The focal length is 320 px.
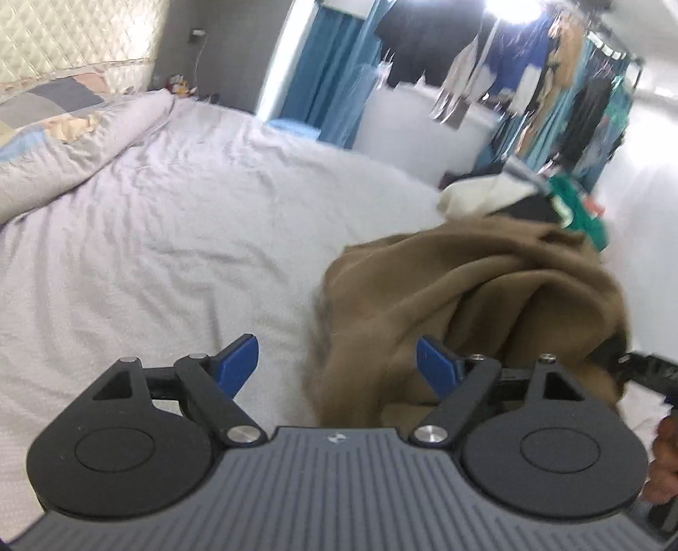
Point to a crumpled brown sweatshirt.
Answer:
[487,297]

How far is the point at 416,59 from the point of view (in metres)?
1.361

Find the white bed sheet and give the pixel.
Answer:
(170, 254)

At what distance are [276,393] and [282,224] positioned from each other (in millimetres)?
332

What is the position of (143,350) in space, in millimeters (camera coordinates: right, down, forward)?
(-196, 83, 261)

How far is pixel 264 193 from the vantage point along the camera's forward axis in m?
0.628

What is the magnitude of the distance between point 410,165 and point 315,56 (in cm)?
119.5

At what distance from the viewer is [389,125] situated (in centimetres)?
237.4

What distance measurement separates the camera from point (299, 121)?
86.09 inches

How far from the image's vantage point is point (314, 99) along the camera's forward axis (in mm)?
2222

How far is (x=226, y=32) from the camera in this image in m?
1.257

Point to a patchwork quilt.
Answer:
(64,140)

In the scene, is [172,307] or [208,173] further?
[208,173]

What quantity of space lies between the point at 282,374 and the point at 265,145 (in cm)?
72.4

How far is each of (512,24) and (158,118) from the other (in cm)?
197.4

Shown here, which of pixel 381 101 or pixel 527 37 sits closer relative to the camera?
pixel 527 37

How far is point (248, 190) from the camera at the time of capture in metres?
0.617

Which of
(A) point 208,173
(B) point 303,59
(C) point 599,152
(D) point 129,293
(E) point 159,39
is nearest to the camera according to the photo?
(D) point 129,293

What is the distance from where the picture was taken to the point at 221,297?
14.36 inches

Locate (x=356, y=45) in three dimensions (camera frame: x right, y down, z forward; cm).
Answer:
(10.4, -164.5, 197.0)
